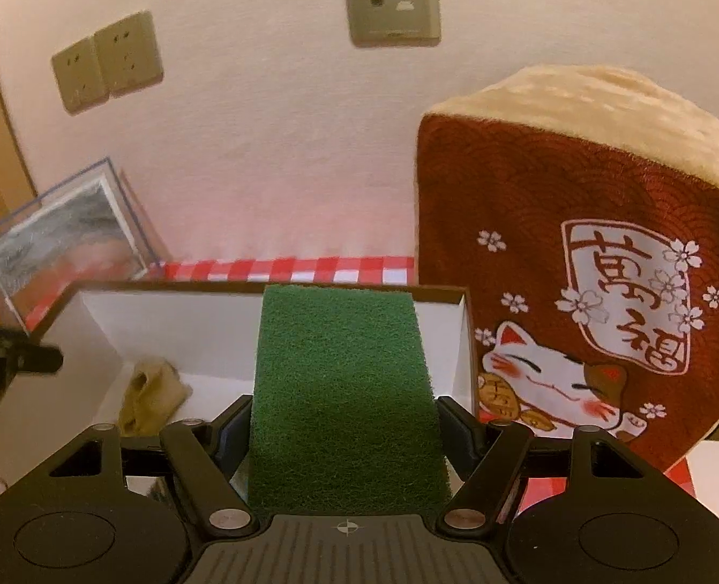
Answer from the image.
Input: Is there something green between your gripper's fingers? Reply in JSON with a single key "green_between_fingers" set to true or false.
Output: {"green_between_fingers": true}
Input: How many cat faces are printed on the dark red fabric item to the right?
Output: Just one
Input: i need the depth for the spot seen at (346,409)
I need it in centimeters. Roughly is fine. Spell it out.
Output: twelve centimetres
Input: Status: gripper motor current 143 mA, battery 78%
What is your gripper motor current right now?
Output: 143 mA
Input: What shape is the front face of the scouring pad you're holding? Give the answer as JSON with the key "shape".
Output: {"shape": "rectangular"}
